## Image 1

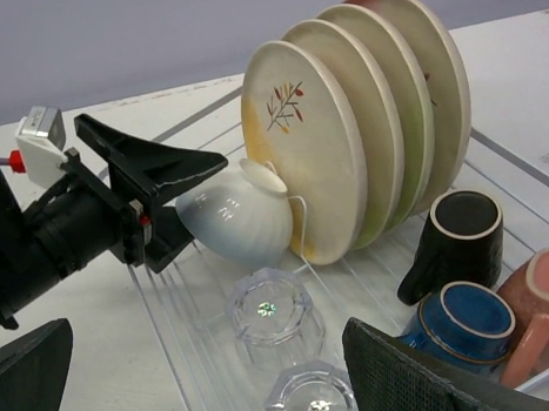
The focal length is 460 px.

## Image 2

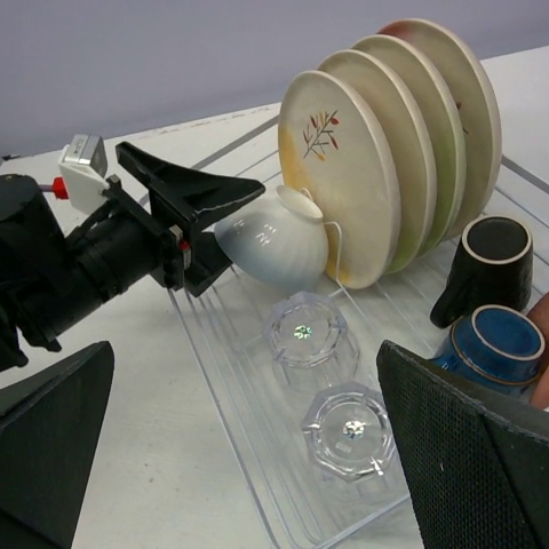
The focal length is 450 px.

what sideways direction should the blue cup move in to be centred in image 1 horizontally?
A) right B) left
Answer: B
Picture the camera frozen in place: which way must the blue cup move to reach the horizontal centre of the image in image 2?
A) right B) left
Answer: B
